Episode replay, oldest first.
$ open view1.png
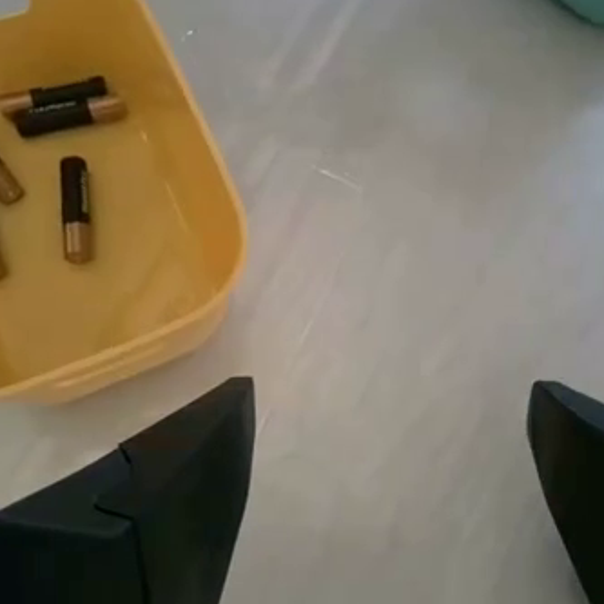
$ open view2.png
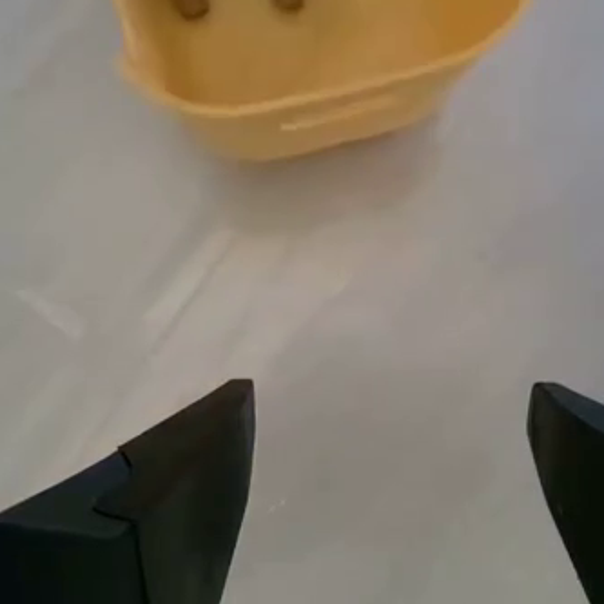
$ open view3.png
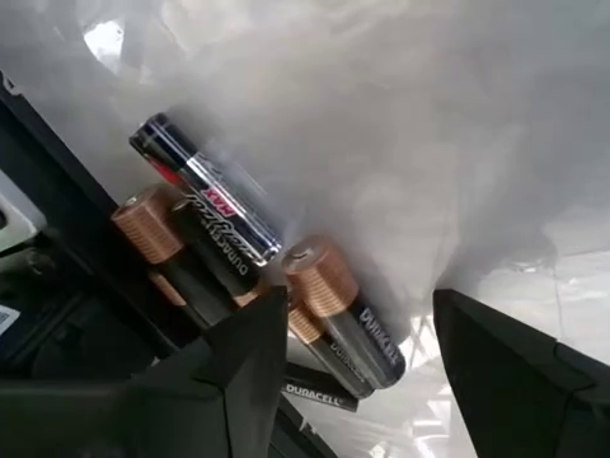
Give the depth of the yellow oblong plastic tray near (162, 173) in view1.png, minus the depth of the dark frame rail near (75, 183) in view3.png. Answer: 0.129 metres
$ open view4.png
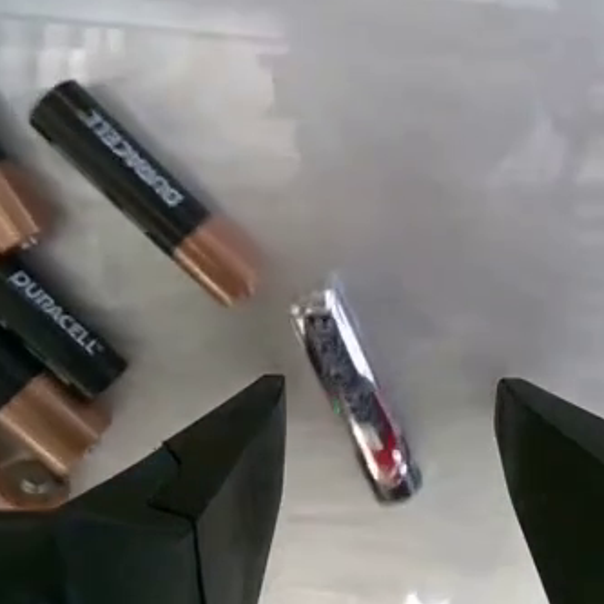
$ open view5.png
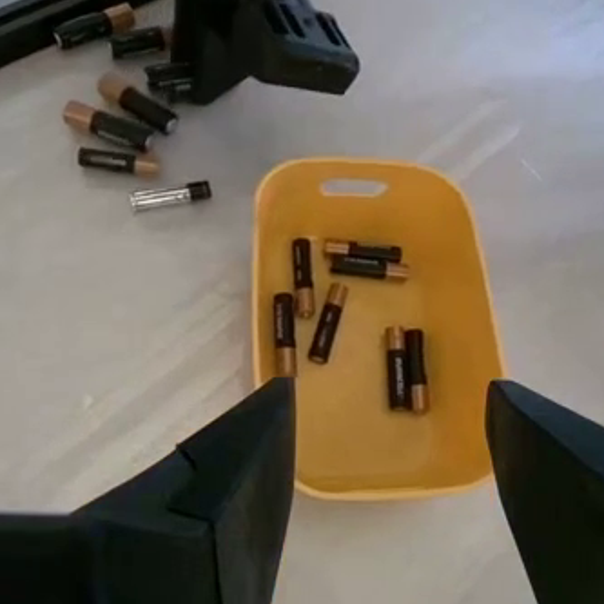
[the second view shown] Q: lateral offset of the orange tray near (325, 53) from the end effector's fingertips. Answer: left 0.009 metres
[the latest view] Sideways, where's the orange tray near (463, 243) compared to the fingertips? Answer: right 0.058 metres
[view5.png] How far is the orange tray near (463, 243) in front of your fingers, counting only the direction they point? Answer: 0.181 metres
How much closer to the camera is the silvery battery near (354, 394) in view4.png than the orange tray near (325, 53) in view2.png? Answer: 0.085 metres
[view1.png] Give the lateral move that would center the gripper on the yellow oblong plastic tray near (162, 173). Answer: left 0.076 metres
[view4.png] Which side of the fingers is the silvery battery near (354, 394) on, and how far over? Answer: left 0.004 metres
